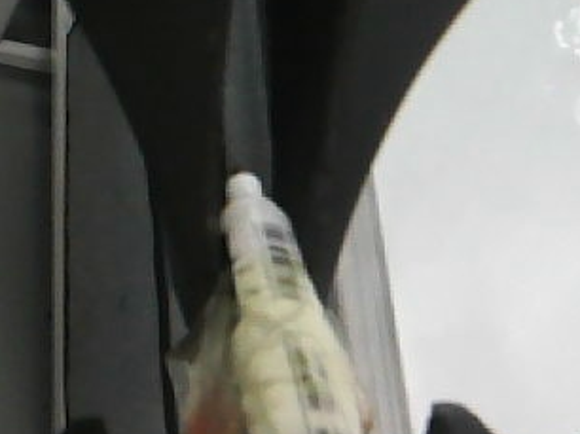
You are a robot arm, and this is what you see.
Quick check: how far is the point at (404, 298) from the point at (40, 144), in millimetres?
Around 978 millimetres, point to point.
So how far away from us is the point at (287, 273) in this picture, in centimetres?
The camera is 14.0 centimetres from the point at (287, 273).
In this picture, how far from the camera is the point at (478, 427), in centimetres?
That's 10.8 centimetres.
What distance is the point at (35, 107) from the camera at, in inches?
Roughly 48.8 inches from the viewpoint.
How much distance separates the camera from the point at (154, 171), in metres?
Approximately 0.140 metres.
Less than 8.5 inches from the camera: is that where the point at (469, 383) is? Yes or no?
No
